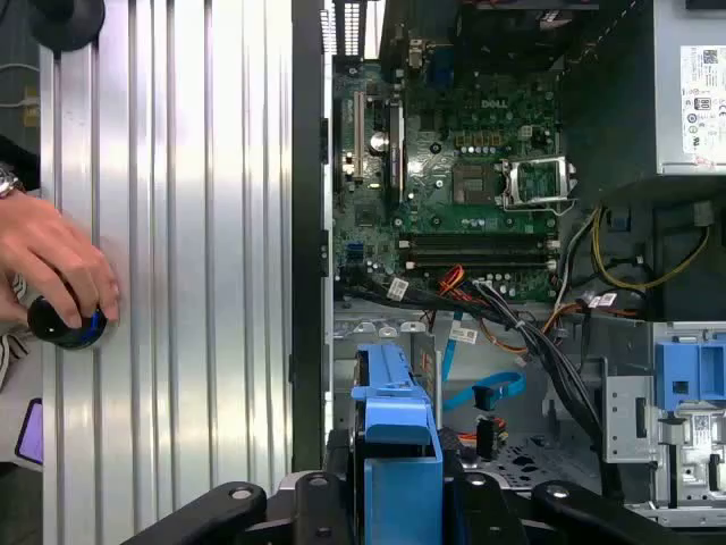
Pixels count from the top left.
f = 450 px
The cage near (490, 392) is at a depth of 28.4 cm.
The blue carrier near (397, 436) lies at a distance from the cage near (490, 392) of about 18.4 cm.
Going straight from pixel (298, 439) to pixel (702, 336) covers 28.7 cm.
